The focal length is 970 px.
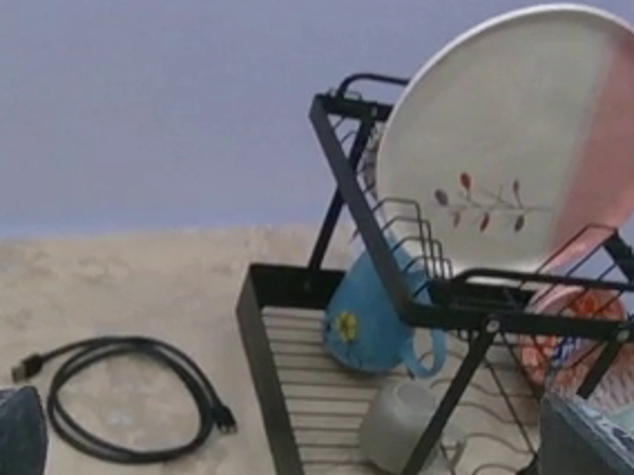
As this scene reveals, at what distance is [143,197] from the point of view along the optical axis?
38.10 inches

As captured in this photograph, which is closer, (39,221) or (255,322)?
(255,322)

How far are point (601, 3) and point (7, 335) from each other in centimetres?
74.9

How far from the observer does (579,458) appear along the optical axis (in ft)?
0.395

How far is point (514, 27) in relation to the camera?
59.4cm

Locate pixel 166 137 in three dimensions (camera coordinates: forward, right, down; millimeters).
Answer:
(939, -146, -97)

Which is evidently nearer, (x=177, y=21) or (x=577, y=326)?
(x=577, y=326)

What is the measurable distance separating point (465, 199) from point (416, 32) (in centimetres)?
39.1

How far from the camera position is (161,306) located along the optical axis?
2.901 feet

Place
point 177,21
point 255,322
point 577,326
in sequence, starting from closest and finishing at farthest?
point 577,326 < point 255,322 < point 177,21

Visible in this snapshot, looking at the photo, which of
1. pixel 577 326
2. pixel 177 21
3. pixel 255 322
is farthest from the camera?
pixel 177 21

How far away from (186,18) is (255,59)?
0.287 feet

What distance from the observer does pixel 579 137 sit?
25.80 inches

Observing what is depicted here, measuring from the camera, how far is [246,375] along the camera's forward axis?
0.843m

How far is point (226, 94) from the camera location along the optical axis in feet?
3.092

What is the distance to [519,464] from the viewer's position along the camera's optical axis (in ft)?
2.720

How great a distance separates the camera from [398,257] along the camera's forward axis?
25.39 inches

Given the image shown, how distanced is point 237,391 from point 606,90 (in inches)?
15.50

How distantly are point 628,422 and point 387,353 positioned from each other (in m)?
0.210

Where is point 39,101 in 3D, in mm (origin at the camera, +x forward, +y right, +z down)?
(855, -245, -120)

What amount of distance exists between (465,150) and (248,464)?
0.999 ft

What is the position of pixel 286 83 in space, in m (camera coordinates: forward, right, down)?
(0.968, -0.030, -0.154)
